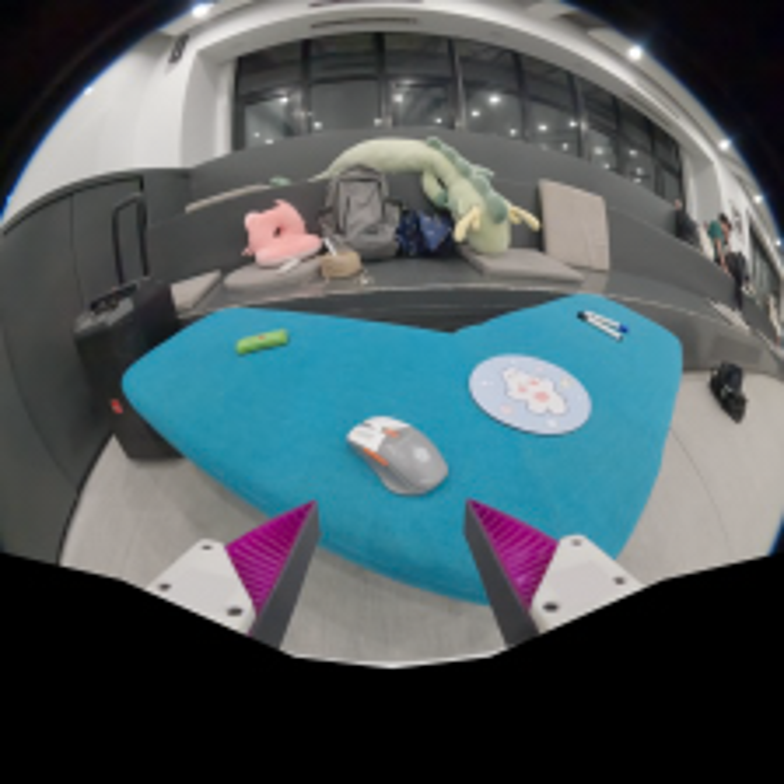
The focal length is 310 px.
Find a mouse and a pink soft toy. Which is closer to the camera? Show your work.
Mouse: pixel (400, 456), depth ≈ 30.8 cm
Pink soft toy: pixel (278, 236), depth ≈ 117.8 cm
Comparison: 30.8 < 117.8
Closer to the camera: mouse
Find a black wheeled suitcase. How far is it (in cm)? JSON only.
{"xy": [141, 323], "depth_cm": 61.2}
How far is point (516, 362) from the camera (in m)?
0.508
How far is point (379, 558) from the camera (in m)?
0.270
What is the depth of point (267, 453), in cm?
36.1
